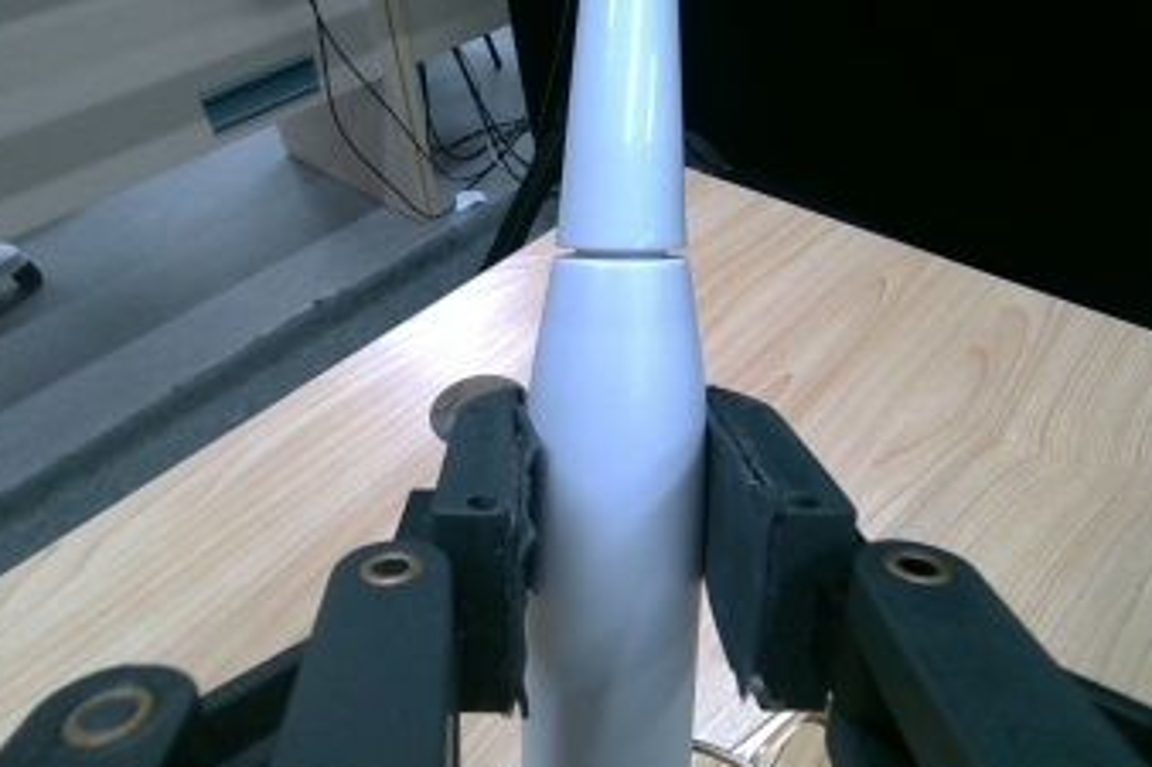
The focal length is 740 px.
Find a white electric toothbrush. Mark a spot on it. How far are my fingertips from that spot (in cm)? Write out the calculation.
Where the fingertips would meet: at (598, 458), depth ≈ 11.4 cm
White electric toothbrush: at (618, 380), depth ≈ 9.0 cm
Ahead = object depth - fingertip depth = 9.0 - 11.4 = -2.4 cm
Right of the fingertips ≈ 0.0 cm
Down from the fingertips ≈ -1.1 cm
Distance = sqrt(ahead^2 + right^2 + down^2) = sqrt((-2.4)^2 + 0.0^2 + (-1.1)^2) = 2.6 cm
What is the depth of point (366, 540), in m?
0.308
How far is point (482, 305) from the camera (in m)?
0.413
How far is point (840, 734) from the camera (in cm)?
7.4
